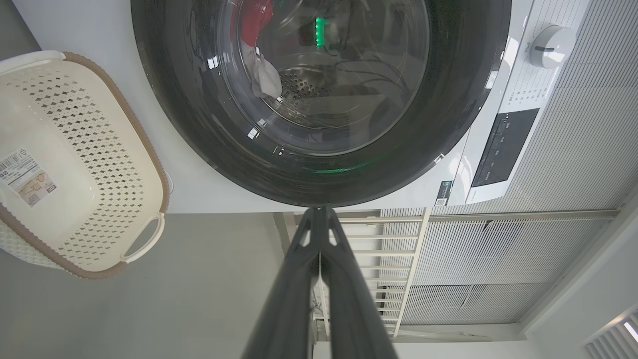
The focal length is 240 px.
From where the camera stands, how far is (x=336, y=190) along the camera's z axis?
456mm

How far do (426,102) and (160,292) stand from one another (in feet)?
2.563

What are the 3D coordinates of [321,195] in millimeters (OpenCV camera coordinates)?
(3, 6, 460)

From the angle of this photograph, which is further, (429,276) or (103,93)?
(429,276)

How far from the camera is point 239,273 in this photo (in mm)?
1138

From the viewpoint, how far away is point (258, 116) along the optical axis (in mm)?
443

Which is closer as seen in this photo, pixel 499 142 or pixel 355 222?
pixel 499 142

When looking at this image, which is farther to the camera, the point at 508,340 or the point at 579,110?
the point at 508,340

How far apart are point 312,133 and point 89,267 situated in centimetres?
42.6

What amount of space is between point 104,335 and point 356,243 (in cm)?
174.0

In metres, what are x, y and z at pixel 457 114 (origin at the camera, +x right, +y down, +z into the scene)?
(0.198, -0.113, 0.346)

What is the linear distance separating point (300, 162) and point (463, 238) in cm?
206.6

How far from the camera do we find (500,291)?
2479 mm

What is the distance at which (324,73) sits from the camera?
1.551ft

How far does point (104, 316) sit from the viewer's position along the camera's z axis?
483 mm

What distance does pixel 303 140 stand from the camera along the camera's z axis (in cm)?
45.7

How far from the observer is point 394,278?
88.96 inches

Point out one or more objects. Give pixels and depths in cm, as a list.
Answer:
- white dial [549, 48]: 32.5 cm
